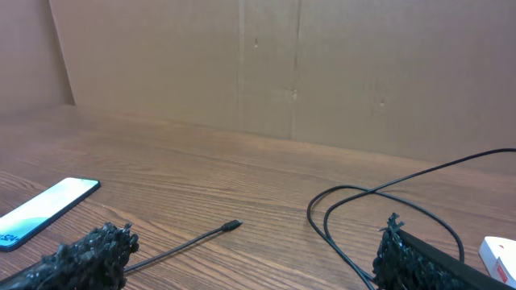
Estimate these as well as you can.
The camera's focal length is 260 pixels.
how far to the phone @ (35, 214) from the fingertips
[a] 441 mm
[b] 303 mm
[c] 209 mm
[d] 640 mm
a
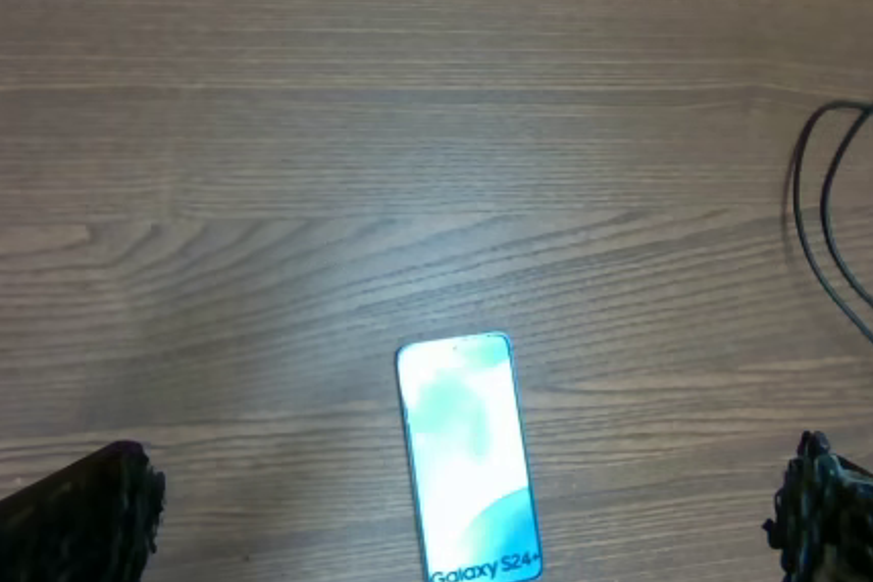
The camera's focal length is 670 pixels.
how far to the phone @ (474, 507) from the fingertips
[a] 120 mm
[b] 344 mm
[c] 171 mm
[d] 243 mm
b
